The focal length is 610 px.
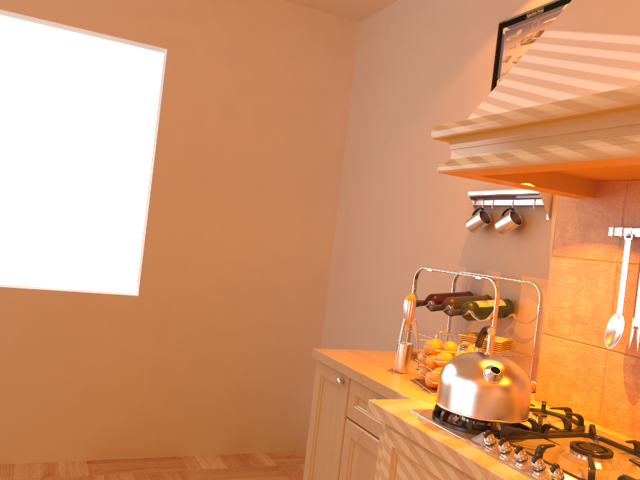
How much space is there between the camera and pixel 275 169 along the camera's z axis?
366cm

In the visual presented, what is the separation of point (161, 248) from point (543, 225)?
2.05 m

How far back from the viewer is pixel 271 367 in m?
3.72

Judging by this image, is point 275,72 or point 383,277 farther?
point 275,72

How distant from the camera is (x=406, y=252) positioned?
308 centimetres

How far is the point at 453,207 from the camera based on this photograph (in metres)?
2.77

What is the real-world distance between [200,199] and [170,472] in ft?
4.87

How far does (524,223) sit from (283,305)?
1766 millimetres

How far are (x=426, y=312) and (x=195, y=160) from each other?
61.0 inches

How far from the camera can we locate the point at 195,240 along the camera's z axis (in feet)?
11.4

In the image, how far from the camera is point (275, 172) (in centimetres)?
367

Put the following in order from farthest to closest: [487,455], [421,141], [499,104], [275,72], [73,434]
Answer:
[275,72]
[73,434]
[421,141]
[499,104]
[487,455]

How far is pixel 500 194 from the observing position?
7.86 ft

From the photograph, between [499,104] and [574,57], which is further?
[499,104]

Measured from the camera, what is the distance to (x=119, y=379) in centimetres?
335

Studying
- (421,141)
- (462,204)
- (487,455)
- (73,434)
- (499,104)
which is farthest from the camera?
(73,434)

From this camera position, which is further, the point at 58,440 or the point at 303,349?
the point at 303,349

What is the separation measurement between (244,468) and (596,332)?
7.46 feet

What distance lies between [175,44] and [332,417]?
2.20 metres

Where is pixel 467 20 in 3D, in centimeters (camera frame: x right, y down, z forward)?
(68, -101, 282)

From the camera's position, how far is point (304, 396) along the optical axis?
3.82 m

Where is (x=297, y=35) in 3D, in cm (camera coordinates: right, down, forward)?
(-13, -122, 368)

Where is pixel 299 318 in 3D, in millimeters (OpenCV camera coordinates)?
(-128, 479, 3775)
